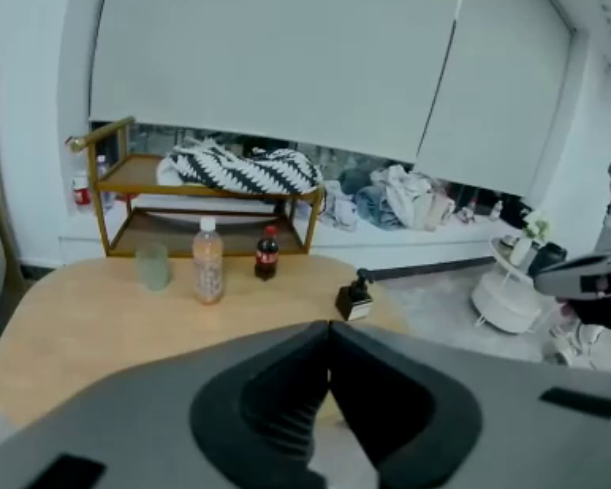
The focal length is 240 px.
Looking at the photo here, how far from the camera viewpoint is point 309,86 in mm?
939

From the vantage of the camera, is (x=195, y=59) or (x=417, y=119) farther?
(x=417, y=119)

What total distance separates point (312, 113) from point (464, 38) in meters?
1.079

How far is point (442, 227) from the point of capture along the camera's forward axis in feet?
4.861

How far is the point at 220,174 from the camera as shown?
1.937 ft

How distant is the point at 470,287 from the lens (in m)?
1.605

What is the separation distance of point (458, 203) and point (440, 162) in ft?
1.918

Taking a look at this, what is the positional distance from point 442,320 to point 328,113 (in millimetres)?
1333

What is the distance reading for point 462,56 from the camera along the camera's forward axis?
38.38 inches

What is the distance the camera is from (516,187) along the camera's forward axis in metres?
1.765

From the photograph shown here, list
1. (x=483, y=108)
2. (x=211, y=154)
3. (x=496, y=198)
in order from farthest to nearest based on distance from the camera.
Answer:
(x=496, y=198), (x=483, y=108), (x=211, y=154)

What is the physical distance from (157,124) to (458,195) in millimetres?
2094

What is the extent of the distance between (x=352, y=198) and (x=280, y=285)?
86.4cm

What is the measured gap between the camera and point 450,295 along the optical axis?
59.10 inches

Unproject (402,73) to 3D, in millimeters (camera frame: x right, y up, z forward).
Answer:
(500, 880, 984)

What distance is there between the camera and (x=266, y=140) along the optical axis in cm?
112.7

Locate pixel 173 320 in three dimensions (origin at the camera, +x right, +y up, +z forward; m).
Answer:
(-0.301, -0.179, 0.517)

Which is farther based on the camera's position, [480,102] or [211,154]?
[480,102]

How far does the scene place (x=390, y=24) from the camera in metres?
0.822

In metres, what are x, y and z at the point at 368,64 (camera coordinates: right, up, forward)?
(0.292, 0.863, 0.925)

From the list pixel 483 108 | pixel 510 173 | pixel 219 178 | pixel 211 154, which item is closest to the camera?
pixel 219 178

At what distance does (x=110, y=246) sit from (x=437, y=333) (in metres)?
1.516

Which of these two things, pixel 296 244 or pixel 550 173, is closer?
pixel 296 244
